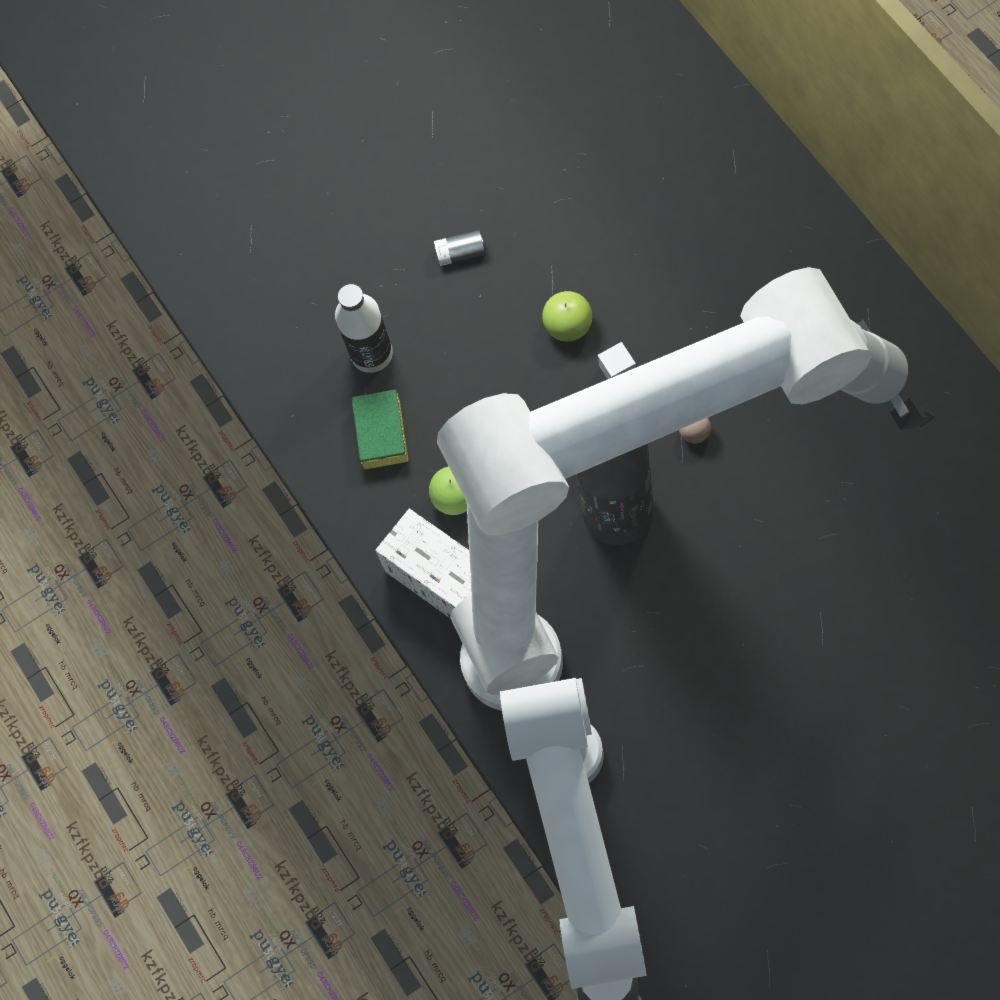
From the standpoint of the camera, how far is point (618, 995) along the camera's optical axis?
190.2cm

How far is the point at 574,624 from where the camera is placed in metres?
2.512

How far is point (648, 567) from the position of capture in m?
2.529

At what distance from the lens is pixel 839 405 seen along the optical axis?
2.580 m

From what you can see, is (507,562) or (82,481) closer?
(507,562)

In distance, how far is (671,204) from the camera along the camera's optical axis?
270.6 centimetres

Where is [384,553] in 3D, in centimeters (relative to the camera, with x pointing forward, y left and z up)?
(248.5, 13.9, -6.4)

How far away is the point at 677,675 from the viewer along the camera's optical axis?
247.6cm

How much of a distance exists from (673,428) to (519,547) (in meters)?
0.204

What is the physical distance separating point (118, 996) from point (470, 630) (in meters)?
1.217

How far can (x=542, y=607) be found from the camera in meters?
2.524

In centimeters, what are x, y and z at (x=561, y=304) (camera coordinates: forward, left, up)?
(260.5, -7.7, 24.6)

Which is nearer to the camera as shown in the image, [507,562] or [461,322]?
[507,562]

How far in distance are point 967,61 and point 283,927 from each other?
1.925 meters

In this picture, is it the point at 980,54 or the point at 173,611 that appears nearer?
the point at 173,611

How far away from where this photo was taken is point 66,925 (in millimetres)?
3300

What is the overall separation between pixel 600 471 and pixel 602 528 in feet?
0.608
